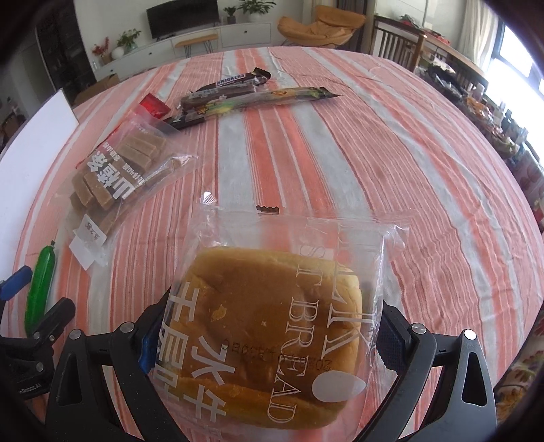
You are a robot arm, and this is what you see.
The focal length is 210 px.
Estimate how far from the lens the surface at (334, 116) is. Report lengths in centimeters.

20.2 centimeters

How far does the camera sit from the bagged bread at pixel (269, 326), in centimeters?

6.7 centimeters

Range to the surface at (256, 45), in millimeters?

1836 millimeters

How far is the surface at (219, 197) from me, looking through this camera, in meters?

0.148 meters

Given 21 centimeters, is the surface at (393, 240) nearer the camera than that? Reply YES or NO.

YES

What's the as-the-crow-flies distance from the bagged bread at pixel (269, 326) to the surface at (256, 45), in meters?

2.831 meters

